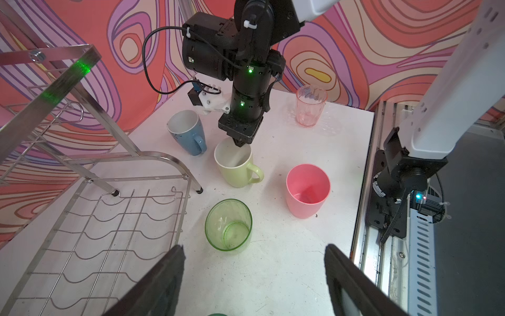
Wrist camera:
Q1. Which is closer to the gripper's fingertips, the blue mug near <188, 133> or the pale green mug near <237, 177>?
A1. the pale green mug

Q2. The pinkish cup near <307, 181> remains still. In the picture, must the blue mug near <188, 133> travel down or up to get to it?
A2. down

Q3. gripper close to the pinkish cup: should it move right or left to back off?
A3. left

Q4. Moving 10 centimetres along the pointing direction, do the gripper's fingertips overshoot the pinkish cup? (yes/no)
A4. no

